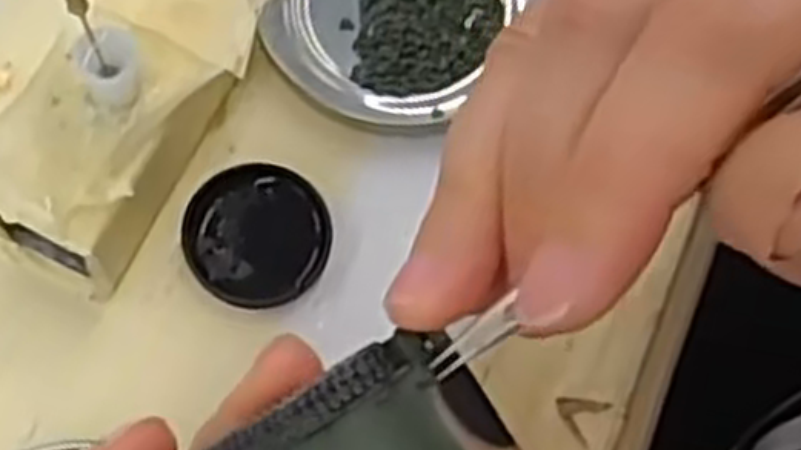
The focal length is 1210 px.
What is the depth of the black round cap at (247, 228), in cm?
29.8
